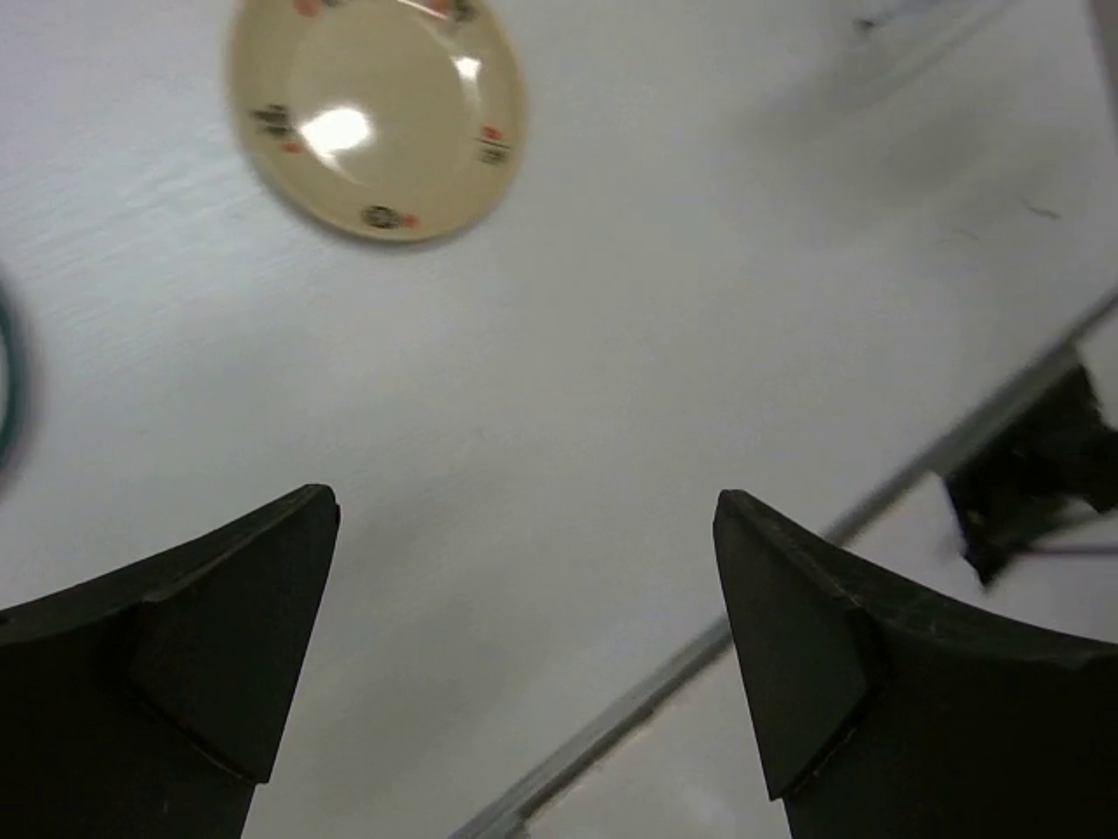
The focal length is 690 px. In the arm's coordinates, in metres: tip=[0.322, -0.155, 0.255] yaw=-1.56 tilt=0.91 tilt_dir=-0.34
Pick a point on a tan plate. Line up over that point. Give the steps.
Tan plate: at (378, 105)
Spot straight below the gripper: (361, 438)
Gap right in the picture ≈ 0.010 m
Gap up in the picture ≈ 0.177 m
Picture right, in the arm's axes = (cos(yaw), sin(yaw)) = (cos(-1.56), sin(-1.56)) = (0.011, -1.000)
Picture up, in the arm's axes = (-sin(yaw), cos(yaw)) = (1.000, 0.011)
Move = gap right · picture right + gap up · picture up = 0.010 · (0.011, -1.000) + 0.177 · (1.000, 0.011) = (0.177, -0.008) m
New position = tip + move = (0.322, -0.155) + (0.177, -0.008) = (0.499, -0.163) m
Distance to move = √(0.177² + (-0.008)²) = 0.177 m
Lined up before the move (within 0.02 m)? 0.177 ≥ 0.02, so no
